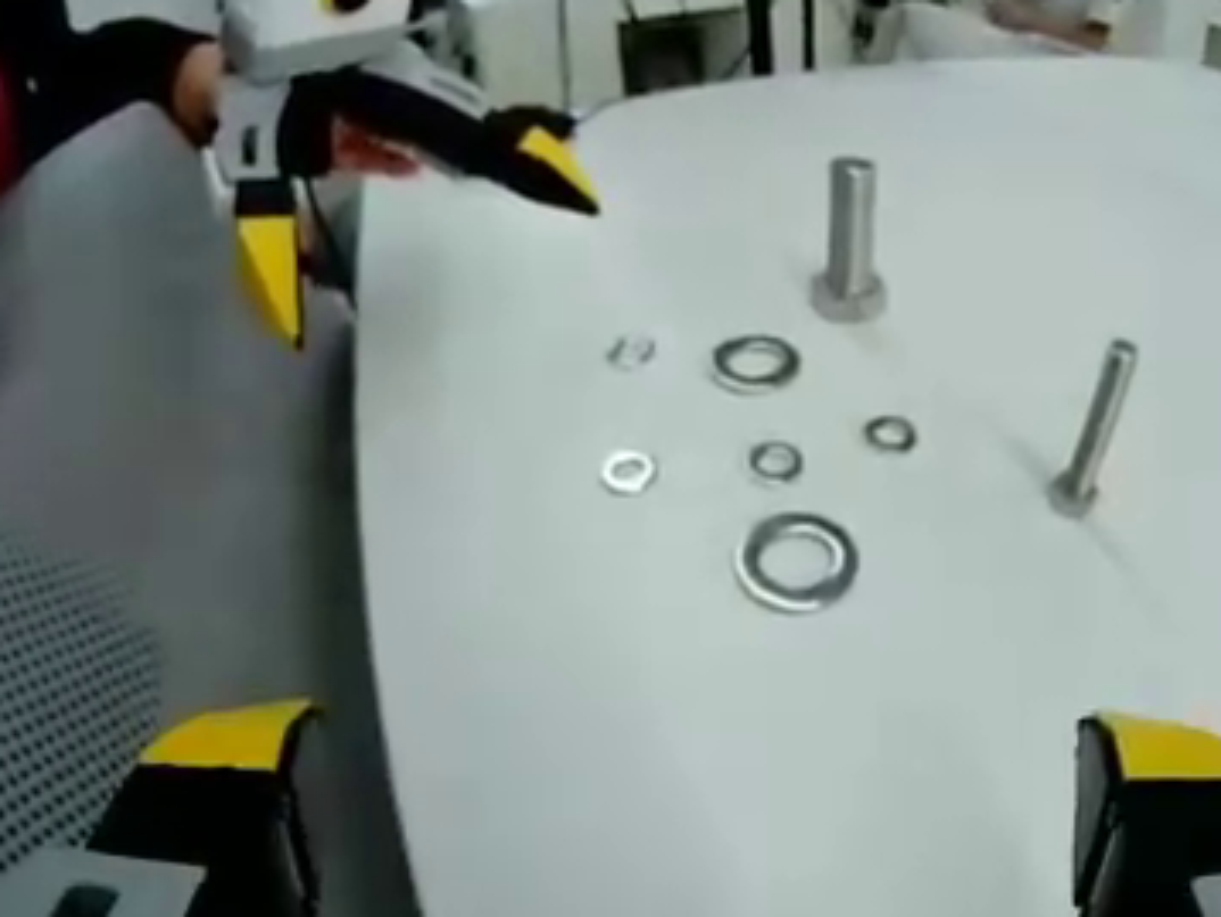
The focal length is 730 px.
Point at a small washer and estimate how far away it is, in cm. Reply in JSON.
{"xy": [755, 359], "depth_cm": 28.8}
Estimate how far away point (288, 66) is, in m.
0.225
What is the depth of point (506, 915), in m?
0.133
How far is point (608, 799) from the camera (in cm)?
15.6
